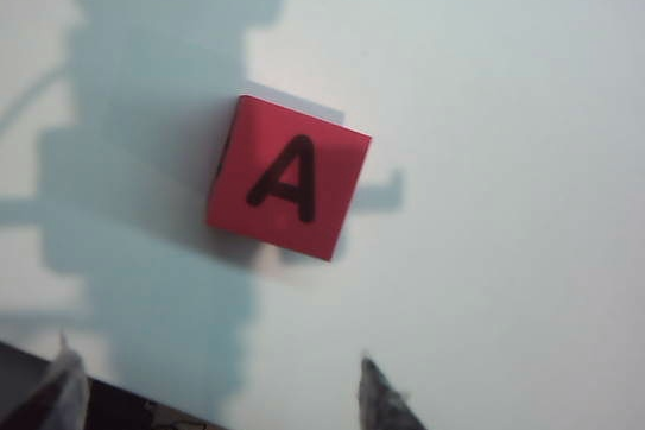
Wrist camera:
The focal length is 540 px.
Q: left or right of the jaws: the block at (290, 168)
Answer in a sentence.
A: Compared with the jaws, the block at (290, 168) is off to the right.
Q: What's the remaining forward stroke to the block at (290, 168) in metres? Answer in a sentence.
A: The block at (290, 168) lies ahead of the gripper tips, along the gripper axis, by 0.108m.
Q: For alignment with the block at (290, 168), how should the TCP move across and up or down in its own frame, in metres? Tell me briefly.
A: Shift 0.014m to the right and 0.026m down.
